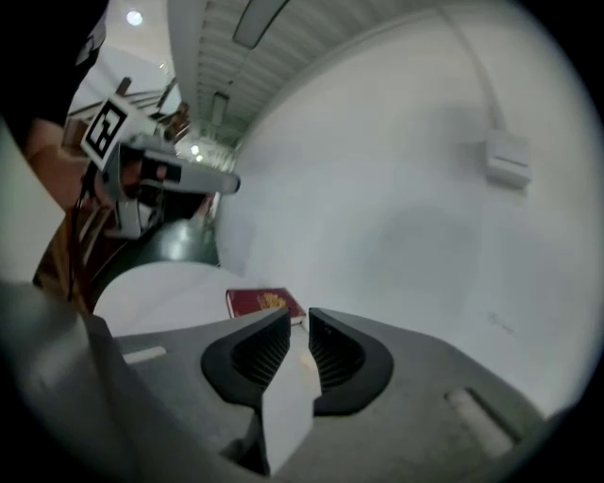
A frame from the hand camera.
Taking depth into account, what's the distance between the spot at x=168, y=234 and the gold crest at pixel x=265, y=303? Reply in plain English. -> 308.6 centimeters
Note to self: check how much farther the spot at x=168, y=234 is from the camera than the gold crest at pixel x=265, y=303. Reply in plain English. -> Around 180.7 centimeters deeper.
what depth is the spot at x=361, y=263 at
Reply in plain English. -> Close to 31.4 centimeters.
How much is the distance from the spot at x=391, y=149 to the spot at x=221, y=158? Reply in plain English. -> Around 503.2 centimeters.
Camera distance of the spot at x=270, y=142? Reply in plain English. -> I'd estimate 97.7 centimeters.
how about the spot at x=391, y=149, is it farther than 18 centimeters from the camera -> yes
